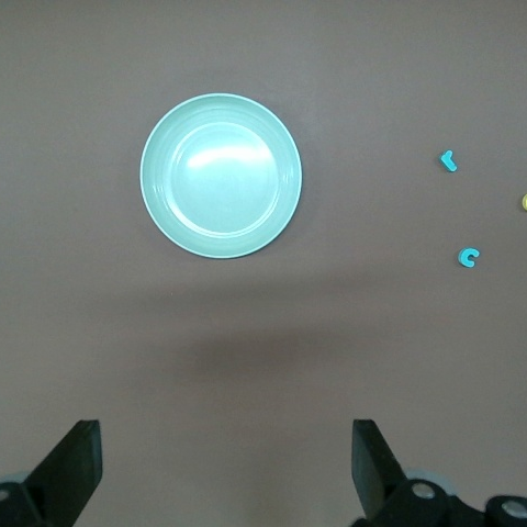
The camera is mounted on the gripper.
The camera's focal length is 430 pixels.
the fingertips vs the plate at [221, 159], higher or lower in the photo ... lower
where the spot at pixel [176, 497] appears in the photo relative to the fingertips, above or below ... below
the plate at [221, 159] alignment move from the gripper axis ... left: 1.3 in, up: 6.5 in
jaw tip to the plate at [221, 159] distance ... 16.6 in
